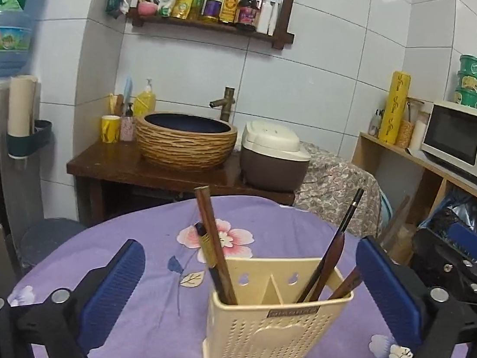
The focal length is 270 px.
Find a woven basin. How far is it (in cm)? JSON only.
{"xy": [185, 142], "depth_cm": 81.8}
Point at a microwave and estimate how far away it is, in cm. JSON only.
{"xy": [472, 140], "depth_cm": 73.8}
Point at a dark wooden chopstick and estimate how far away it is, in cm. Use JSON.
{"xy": [202, 193], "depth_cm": 24.7}
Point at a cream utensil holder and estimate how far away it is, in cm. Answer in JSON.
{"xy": [265, 334], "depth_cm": 23.1}
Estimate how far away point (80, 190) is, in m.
0.865
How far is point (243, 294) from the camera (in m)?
0.285
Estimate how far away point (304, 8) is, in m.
1.122
